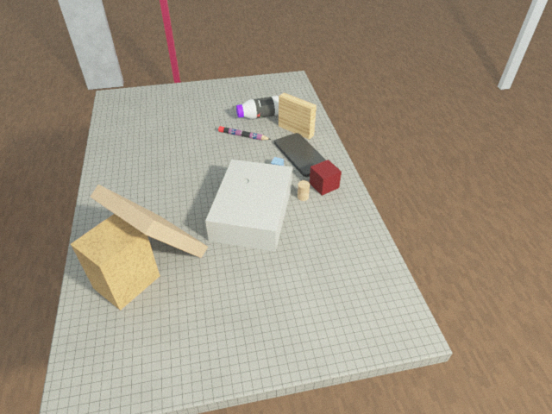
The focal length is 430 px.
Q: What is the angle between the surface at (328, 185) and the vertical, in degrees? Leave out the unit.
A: 0
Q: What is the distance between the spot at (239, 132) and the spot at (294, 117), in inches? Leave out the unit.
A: 5.2
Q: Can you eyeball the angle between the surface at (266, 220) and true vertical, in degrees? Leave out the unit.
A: 90
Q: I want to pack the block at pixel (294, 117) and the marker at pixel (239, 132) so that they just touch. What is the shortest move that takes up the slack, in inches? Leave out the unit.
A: 2.4
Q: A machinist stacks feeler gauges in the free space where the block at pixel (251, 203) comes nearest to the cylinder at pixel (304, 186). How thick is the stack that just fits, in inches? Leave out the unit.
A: 0.6
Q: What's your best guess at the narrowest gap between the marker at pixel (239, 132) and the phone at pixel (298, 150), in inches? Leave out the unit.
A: 0.4
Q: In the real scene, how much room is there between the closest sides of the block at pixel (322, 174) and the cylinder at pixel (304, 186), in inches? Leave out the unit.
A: 0.9
